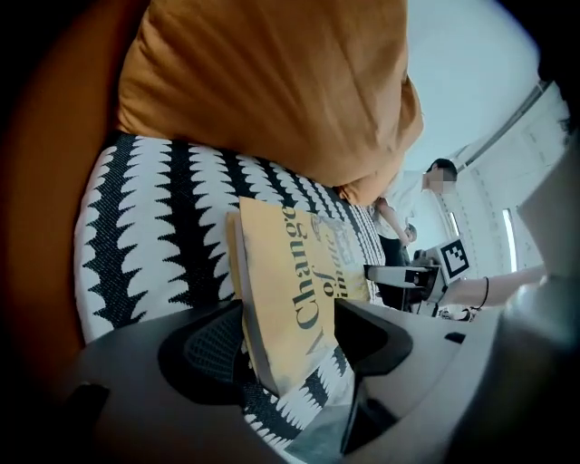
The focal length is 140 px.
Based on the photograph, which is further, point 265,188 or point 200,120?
point 265,188

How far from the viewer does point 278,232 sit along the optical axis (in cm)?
12.1

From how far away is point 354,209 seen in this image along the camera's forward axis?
524 mm

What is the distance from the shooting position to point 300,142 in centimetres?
16.3

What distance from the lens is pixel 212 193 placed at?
12.5 cm

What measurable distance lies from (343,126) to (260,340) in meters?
0.232

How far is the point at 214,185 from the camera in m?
0.130

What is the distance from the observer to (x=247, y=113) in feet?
0.365

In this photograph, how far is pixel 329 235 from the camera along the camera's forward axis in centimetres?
18.6

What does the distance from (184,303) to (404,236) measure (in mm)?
1117

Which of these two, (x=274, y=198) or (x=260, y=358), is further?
(x=274, y=198)

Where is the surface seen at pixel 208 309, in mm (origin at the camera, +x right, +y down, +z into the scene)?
(-43, 41, 61)

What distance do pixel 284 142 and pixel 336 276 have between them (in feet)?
0.609

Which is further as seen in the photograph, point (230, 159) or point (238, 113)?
point (230, 159)

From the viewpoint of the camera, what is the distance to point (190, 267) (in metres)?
0.088

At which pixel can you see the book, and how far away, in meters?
(299, 291), 0.113 meters

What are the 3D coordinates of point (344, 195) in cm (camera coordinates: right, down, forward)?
(18.4, -12.4, 42.7)

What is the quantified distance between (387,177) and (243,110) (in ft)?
1.765
